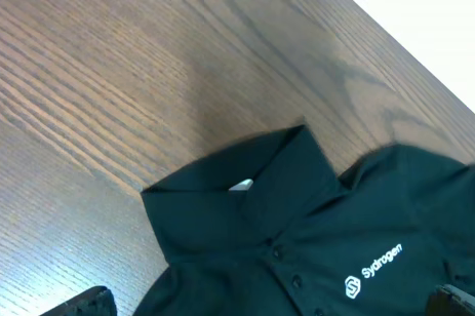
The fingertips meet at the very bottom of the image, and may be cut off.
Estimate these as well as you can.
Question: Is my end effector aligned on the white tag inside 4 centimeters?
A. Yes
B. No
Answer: B. No

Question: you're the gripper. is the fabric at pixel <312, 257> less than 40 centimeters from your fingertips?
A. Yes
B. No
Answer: A. Yes

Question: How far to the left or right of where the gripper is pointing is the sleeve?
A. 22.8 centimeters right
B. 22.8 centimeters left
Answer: A. 22.8 centimeters right

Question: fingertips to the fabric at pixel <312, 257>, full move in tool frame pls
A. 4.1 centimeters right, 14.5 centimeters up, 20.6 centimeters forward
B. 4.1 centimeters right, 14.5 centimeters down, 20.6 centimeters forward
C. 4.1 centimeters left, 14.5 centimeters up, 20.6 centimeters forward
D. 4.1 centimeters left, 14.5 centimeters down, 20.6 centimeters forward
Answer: B. 4.1 centimeters right, 14.5 centimeters down, 20.6 centimeters forward

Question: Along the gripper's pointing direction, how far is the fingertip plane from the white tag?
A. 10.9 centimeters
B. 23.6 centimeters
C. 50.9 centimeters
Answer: B. 23.6 centimeters

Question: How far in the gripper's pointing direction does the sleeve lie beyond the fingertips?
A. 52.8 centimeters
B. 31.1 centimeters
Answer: B. 31.1 centimeters

